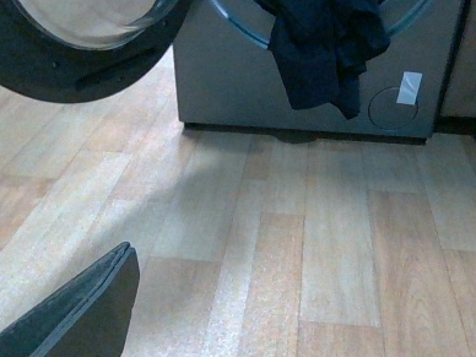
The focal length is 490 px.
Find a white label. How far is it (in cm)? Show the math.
Pixel: (411, 80)
Opposite edges: (406, 103), (413, 72)
Apparent size = √((413 − 406)² + (103 − 72)²) = 32 px
True size ≈ 7.2 cm
Distance = focal length × true size / apparent size = 490 × 7.2 / 32 = 110.2 cm
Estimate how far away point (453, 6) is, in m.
0.972
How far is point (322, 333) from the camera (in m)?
0.745
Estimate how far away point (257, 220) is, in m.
0.954
